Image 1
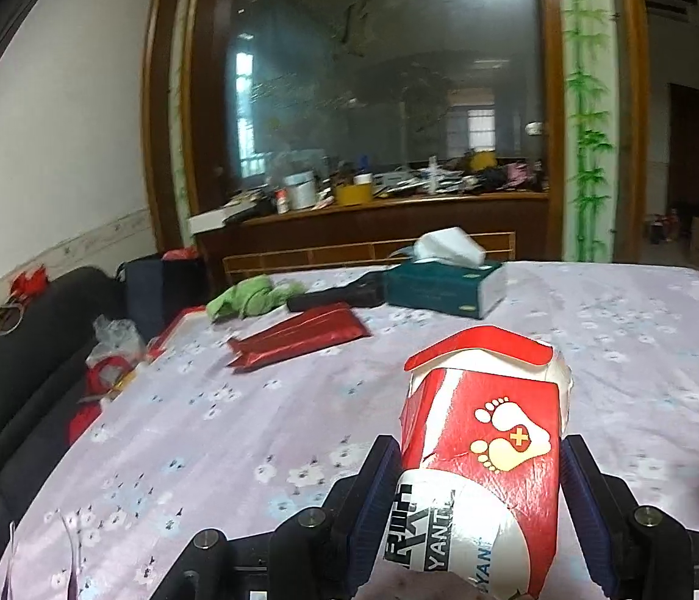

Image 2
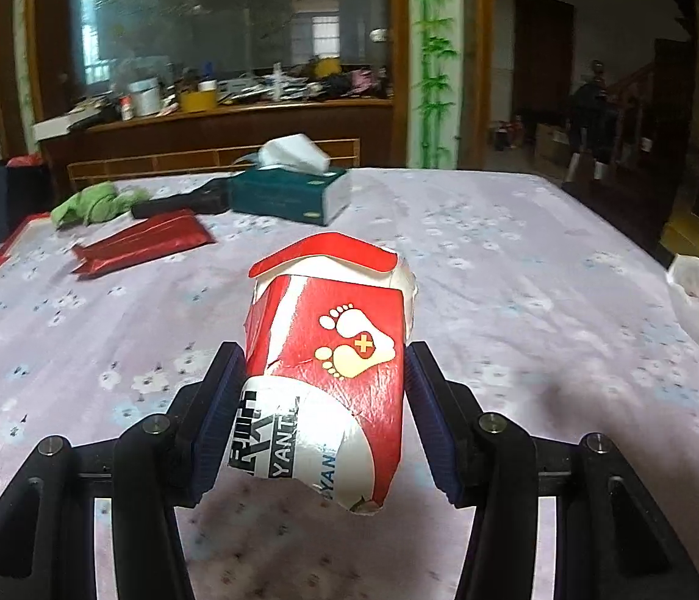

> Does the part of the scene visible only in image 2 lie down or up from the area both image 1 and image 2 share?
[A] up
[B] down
[B] down
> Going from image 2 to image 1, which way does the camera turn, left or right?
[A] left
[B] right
[A] left
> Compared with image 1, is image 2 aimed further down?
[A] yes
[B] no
[A] yes
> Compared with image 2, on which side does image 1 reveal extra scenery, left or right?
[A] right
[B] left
[B] left
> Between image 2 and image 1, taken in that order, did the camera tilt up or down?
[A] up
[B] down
[A] up
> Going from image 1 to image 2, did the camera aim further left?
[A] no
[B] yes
[A] no
